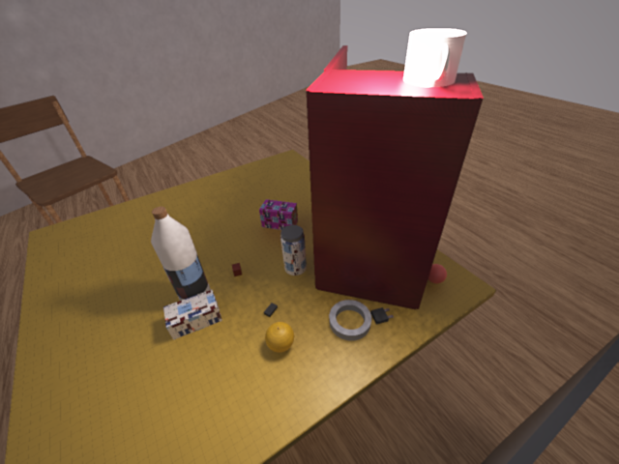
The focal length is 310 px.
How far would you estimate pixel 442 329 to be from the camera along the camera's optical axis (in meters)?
0.797

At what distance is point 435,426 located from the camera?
1.189m

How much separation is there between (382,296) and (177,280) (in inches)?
21.47

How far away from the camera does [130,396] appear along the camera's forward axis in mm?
699

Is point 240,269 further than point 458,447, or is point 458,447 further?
point 458,447

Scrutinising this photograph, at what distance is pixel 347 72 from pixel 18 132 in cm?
211.6

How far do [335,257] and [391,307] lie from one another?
0.218 meters

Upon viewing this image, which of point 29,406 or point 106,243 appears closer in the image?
point 29,406

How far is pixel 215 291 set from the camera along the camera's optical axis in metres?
0.923

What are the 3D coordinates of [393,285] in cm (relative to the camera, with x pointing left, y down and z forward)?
(-21.8, 14.0, 80.9)

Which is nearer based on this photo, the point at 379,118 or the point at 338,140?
the point at 379,118

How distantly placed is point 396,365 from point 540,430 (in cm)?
30.4

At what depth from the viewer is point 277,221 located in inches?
43.68

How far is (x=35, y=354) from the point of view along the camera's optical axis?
2.591 feet

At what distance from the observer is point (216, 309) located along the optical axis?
0.808 m

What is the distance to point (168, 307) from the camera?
811mm

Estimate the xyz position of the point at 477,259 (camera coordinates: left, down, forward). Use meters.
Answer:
(-1.000, 0.164, 1.849)
